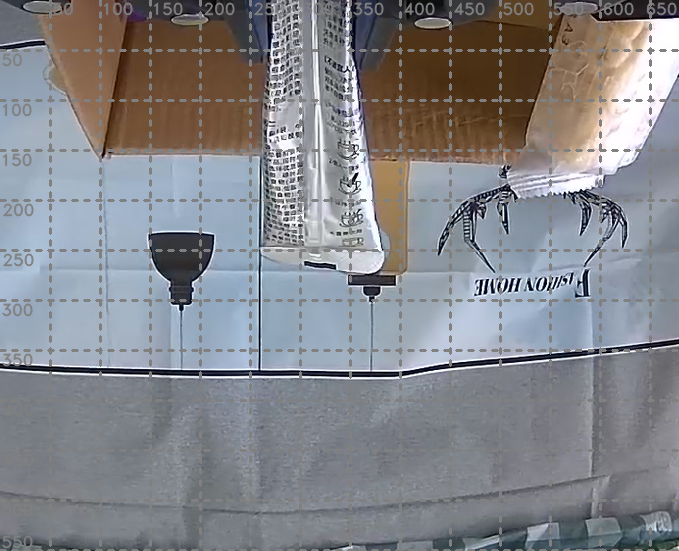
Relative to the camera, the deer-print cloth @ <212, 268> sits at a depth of 57.4 cm.
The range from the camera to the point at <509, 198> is 58.3 cm.
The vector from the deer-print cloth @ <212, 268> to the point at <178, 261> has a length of 3.1 cm.
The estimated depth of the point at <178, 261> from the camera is 56.9 cm.
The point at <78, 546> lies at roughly 55.7 cm from the camera.
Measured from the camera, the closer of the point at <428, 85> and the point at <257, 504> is the point at <428, 85>.
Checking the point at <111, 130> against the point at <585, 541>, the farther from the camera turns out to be the point at <585, 541>.
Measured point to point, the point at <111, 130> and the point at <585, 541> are 54.4 cm apart.
